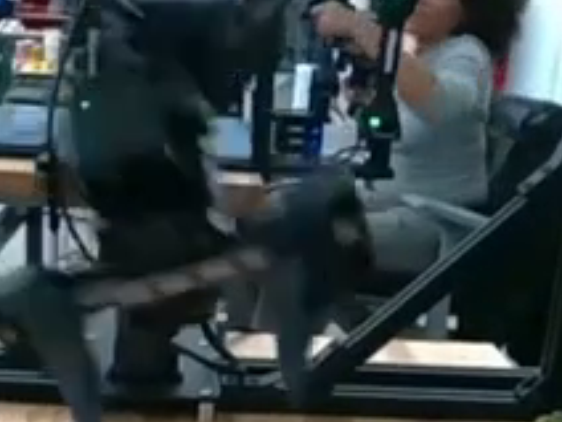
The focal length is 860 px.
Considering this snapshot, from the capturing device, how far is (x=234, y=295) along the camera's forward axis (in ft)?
1.316

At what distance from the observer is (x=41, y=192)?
166.9 centimetres

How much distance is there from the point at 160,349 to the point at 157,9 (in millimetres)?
365

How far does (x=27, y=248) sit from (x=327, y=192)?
2.072 metres

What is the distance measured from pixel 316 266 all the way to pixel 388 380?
39.5 centimetres

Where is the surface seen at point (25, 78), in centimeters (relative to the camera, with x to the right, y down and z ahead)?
(-60.7, -31.2, 201.9)

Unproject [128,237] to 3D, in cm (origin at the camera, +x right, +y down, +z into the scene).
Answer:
(-7.3, 1.3, 40.4)

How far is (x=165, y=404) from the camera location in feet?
2.274

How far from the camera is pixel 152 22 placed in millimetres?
418

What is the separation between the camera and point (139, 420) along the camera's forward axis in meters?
0.685

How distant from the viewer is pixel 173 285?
15.46 inches

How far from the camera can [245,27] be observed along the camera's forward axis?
0.419 metres

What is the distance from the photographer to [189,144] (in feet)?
1.356

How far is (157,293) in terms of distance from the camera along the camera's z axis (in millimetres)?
393

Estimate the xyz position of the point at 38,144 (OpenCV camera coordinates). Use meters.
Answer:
(-0.516, -0.139, 1.807)
